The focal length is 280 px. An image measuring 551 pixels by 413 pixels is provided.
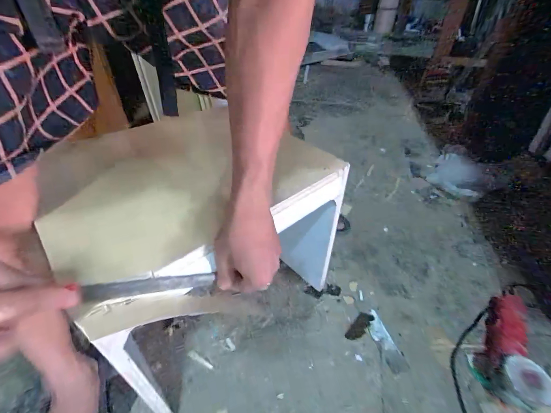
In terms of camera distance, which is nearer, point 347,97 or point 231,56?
point 231,56

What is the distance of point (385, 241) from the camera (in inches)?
35.86

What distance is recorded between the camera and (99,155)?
0.573 metres

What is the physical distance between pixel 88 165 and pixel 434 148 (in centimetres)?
129.9

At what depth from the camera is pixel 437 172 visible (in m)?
1.136

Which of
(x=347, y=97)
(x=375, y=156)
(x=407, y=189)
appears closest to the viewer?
(x=407, y=189)

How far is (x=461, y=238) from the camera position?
0.887 metres

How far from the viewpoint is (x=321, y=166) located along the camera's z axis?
19.75 inches

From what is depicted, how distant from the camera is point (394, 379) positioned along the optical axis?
22.47 inches

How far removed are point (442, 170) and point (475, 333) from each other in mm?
707

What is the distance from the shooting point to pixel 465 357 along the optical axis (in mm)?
597

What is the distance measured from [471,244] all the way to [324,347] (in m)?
0.588

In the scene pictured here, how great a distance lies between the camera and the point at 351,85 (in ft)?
5.730

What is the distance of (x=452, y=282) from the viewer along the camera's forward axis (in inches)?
29.66

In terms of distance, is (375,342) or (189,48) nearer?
(189,48)

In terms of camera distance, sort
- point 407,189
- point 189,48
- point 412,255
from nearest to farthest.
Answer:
1. point 189,48
2. point 412,255
3. point 407,189

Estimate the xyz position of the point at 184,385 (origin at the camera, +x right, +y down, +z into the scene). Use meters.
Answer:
(-0.185, 0.364, 0.568)

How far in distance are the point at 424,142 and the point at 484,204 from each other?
1.655ft

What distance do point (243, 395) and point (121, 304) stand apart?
0.394 metres

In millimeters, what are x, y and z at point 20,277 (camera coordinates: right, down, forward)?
(-188, 53, 211)

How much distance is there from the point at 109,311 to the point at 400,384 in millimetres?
571

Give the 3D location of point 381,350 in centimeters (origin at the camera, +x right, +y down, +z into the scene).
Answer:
(24.8, 33.3, 63.2)

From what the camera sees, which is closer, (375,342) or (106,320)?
(106,320)
